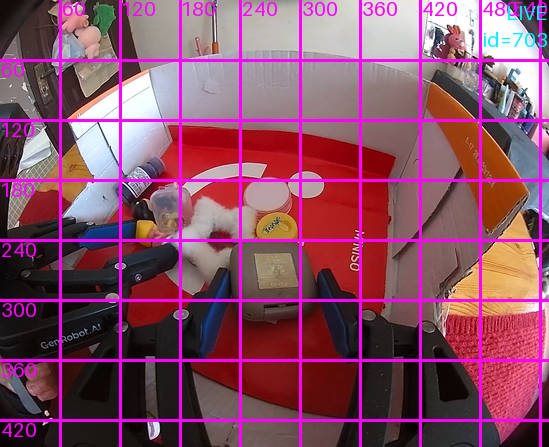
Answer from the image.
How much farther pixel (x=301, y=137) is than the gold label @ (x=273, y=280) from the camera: eight centimetres.
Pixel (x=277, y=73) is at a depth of fifteen centimetres.
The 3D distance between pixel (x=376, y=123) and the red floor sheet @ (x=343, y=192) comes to seven centimetres.
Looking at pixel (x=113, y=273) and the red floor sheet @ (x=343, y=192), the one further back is the red floor sheet @ (x=343, y=192).
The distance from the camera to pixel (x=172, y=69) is sixteen centimetres.
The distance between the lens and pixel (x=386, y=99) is thirteen centimetres.
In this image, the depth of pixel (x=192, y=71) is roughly sixteen centimetres.
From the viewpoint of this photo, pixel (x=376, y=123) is fifteen centimetres away.
